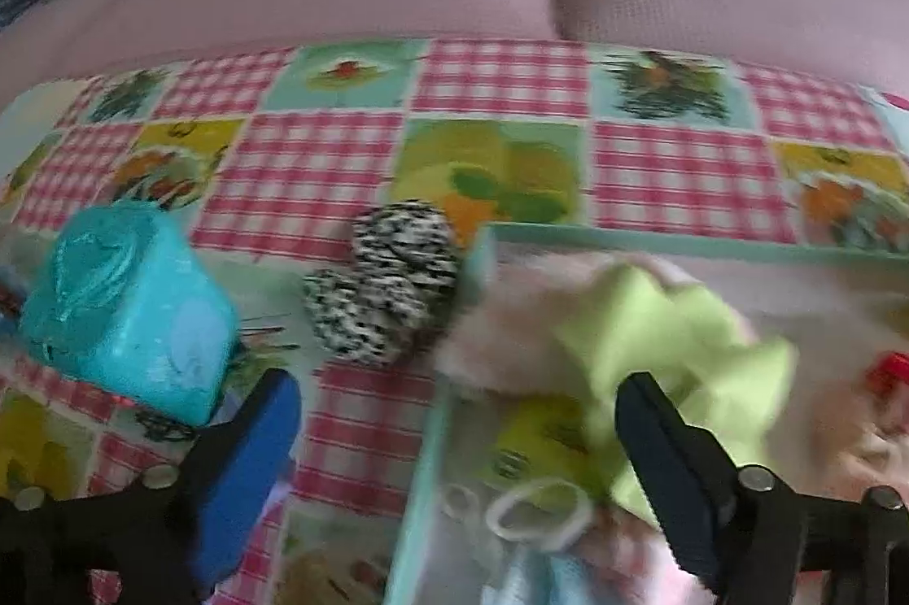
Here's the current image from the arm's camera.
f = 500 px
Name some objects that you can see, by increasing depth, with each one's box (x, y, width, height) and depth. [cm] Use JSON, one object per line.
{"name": "light green cloth", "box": [555, 263, 242, 261], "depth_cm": 15.3}
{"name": "turquoise plastic container", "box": [20, 202, 218, 224], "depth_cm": 16.1}
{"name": "plush toy", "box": [304, 200, 154, 167], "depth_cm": 22.3}

